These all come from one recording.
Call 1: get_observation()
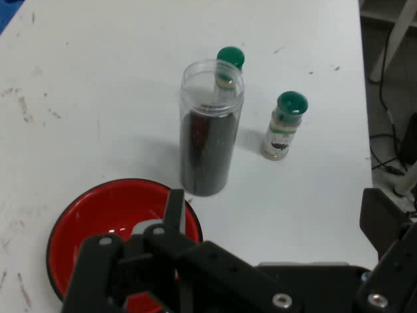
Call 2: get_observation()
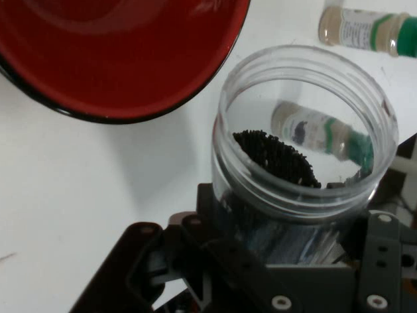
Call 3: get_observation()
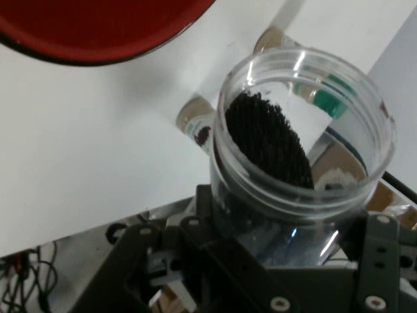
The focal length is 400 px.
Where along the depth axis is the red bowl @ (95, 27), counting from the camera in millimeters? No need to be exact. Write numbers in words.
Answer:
one hundred eighty millimetres
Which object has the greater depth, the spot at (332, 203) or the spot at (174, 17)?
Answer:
the spot at (174, 17)
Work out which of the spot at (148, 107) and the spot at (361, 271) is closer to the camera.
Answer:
the spot at (361, 271)
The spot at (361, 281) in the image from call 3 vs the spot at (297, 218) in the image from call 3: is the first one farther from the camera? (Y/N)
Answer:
N
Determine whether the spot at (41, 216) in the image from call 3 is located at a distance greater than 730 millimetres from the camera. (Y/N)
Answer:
N
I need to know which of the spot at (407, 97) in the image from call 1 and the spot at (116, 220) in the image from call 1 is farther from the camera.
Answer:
the spot at (407, 97) in the image from call 1
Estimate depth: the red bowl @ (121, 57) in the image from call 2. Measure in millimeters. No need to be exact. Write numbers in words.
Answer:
two hundred twenty-seven millimetres
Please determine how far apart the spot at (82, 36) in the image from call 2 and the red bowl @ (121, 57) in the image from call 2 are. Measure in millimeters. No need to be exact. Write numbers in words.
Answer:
twenty-three millimetres
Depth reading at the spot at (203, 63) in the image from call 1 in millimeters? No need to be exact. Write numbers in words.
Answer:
three hundred eighty-four millimetres
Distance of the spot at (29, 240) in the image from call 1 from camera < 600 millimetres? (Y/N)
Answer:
Y
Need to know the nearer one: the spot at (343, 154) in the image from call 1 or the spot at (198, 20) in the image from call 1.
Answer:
the spot at (343, 154) in the image from call 1
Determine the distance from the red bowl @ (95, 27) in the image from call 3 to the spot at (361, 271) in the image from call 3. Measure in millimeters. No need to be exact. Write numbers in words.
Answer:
one hundred forty-six millimetres
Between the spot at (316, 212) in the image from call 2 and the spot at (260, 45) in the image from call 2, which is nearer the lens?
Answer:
the spot at (316, 212) in the image from call 2
